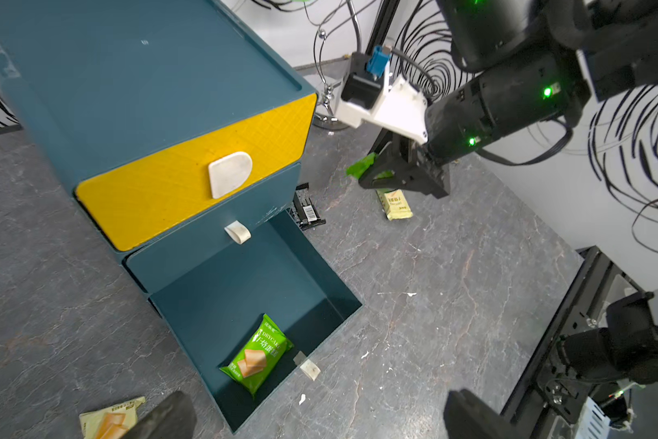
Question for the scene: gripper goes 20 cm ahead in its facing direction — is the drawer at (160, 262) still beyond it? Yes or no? no
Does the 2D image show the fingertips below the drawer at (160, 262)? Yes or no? yes
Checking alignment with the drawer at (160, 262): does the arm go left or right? left
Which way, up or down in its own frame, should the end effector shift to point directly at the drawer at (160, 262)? down
